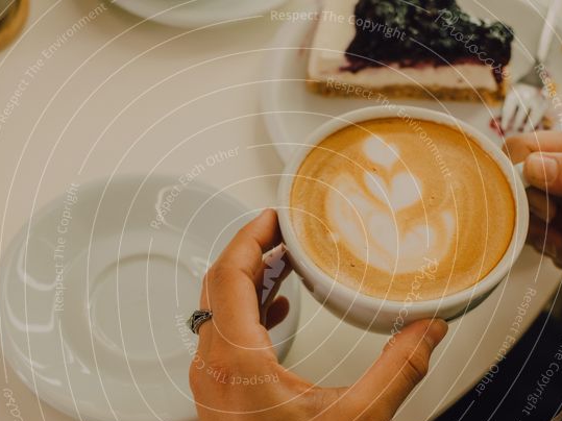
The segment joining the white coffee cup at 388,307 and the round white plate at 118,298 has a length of 5.6 inches.
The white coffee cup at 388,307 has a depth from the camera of 17.4 inches.
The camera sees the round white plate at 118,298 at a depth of 19.9 inches.
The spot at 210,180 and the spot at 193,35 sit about 3.5 inches from each other.
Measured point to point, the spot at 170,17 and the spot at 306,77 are 3.1 inches apart.
